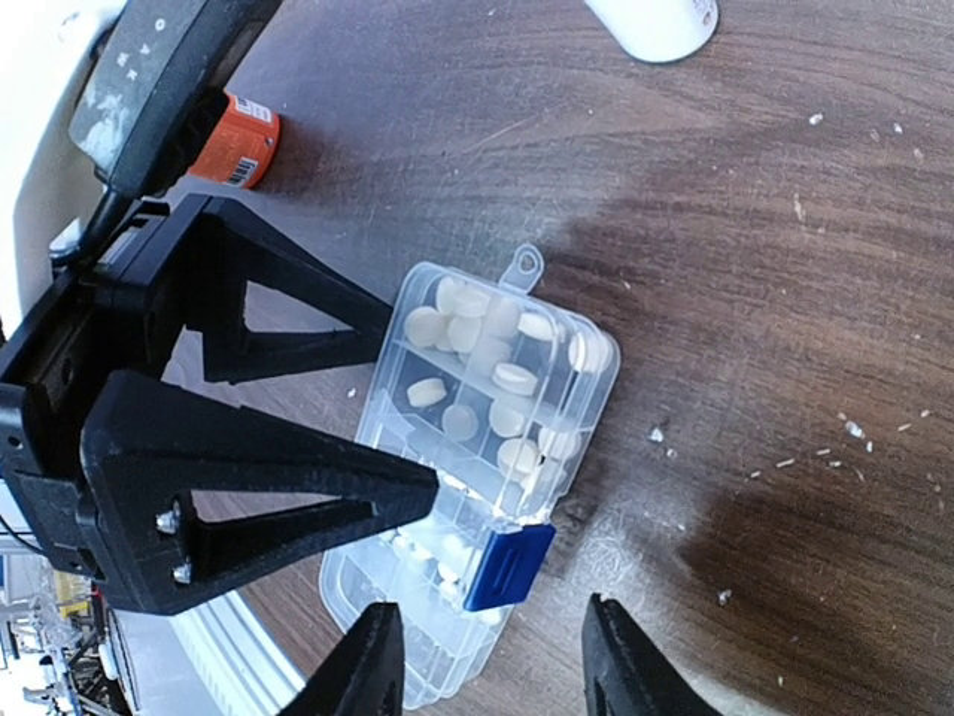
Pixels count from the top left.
<question>In a right-to-left scan of the image, is the white cup met before or after the midpoint? Format: JSON</question>
<answer>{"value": "before"}</answer>
<question>If the photo were flipped vertically, which side would the white cup be on, right or left? Format: JSON</question>
<answer>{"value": "right"}</answer>
